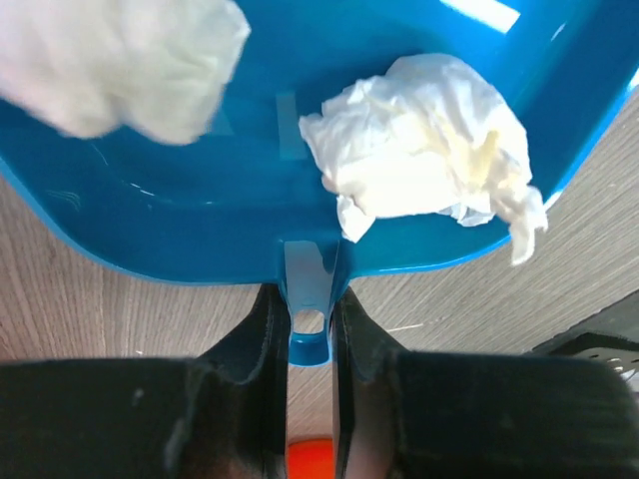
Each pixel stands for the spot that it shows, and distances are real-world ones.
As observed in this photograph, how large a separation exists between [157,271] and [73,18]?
61mm

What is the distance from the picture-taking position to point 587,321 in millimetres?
211

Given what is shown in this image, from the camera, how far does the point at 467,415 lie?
31 mm

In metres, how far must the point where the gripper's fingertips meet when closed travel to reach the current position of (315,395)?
0.138

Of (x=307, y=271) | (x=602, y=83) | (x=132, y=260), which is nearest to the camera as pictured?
(x=602, y=83)

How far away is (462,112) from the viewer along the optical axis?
78 mm

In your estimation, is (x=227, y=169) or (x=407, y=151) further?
(x=227, y=169)

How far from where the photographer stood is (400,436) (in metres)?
0.034

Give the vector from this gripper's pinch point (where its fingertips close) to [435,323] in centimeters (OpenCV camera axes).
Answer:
(6.0, 2.2, 4.4)

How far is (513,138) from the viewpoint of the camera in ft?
0.262

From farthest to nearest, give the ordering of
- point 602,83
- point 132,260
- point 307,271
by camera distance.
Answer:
point 307,271 → point 132,260 → point 602,83

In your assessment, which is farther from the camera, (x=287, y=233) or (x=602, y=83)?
(x=287, y=233)

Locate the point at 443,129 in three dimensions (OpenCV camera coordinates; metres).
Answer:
(0.026, -0.023, 0.081)

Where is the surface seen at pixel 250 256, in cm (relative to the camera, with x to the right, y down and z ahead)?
(-2.1, 0.4, 11.5)

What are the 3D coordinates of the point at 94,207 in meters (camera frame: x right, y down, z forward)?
(-0.055, -0.008, 0.095)

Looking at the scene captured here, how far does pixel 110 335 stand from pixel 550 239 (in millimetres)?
185

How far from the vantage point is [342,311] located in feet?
0.358

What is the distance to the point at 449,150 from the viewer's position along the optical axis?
0.273 ft

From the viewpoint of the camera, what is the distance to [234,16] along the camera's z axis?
2.91 inches

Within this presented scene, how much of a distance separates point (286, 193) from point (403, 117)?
4.7 cm

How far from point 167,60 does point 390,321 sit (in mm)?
149

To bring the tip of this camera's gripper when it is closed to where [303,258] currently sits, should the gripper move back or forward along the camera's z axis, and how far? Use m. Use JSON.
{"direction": "back", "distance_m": 0.029}

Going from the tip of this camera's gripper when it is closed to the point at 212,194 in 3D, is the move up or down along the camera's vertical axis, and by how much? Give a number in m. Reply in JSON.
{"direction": "up", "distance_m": 0.032}

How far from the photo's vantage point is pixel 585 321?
8.31 inches

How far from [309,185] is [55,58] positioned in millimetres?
67

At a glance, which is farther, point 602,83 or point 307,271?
point 307,271

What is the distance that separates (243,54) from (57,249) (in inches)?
3.48
